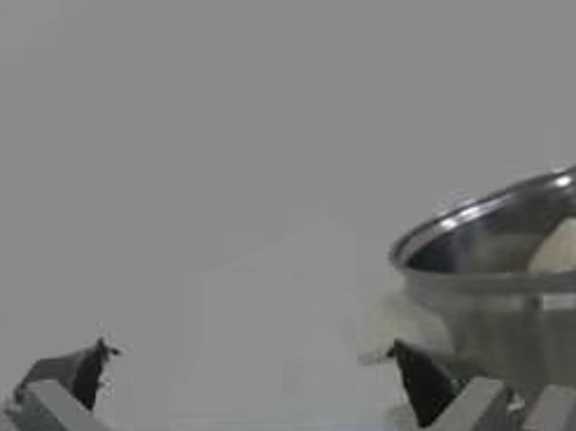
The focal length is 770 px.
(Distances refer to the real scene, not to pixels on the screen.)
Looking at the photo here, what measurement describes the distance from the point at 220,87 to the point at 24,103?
17.8 centimetres

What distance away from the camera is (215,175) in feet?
2.322

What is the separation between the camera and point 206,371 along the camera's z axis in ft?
2.384

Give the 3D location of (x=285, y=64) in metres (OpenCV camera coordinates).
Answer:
(-0.004, -0.139, 0.708)

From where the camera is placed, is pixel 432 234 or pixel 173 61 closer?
pixel 432 234

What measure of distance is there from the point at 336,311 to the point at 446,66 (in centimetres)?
25.4

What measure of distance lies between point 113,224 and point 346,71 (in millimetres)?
259

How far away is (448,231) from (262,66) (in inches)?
11.04

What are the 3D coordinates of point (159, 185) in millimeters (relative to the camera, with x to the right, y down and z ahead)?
(-119, -28, 700)

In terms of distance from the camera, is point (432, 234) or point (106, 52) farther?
point (106, 52)

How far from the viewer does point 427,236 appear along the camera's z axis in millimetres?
488

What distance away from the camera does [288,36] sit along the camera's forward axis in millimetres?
706

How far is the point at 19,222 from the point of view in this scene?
68.2 centimetres

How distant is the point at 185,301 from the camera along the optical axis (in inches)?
28.18

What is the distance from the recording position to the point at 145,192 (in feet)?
2.290

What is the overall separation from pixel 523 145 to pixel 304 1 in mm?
254

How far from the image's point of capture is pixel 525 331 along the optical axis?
332mm

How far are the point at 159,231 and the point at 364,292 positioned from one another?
203 millimetres

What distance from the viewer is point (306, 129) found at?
0.719m

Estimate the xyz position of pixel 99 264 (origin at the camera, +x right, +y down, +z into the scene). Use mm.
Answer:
(-176, 45, 698)
